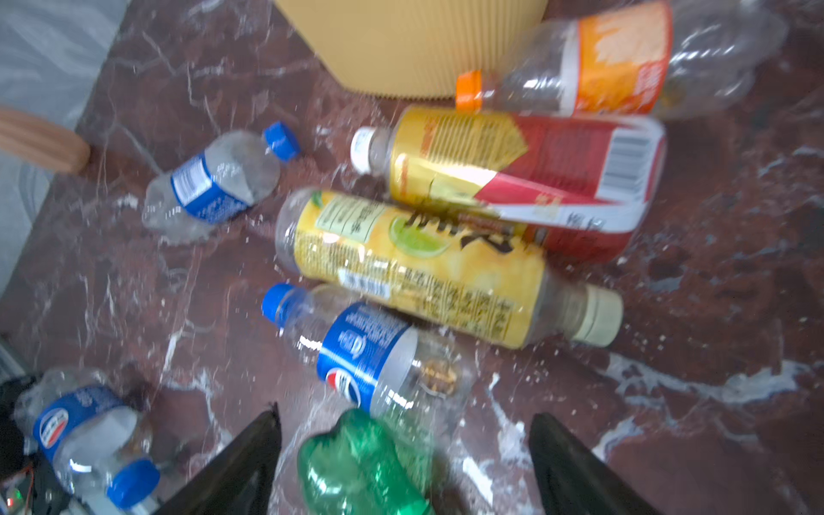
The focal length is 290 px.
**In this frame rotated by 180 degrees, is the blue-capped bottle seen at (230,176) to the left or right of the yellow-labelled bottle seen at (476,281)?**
right

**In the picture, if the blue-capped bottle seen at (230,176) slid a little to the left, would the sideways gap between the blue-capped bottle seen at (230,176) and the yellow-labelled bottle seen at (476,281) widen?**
yes

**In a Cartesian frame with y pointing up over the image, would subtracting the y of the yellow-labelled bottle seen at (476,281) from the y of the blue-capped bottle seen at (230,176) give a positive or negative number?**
positive

